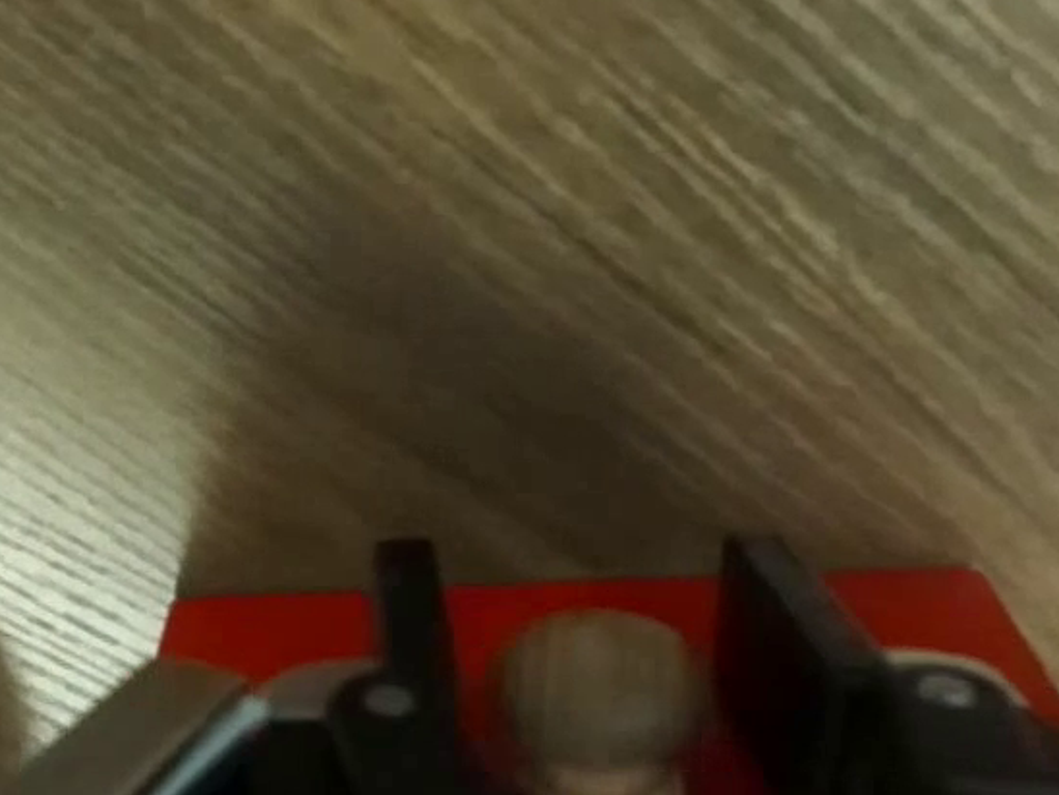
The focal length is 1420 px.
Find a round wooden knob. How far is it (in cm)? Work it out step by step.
Pixel: (598, 674)
Edge pixels: (521, 750), (703, 700)
Size in pixels = sqrt((703 - 521)^2 + (750 - 700)^2) = 189 px
Physical size ≈ 2.3 cm
Distance from the camera = focal length * physical size / size in pixels = 1420 * 2.3 / 189 = 17.3 cm
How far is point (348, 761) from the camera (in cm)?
11.9
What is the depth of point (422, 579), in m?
0.16
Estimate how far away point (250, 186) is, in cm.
17.3
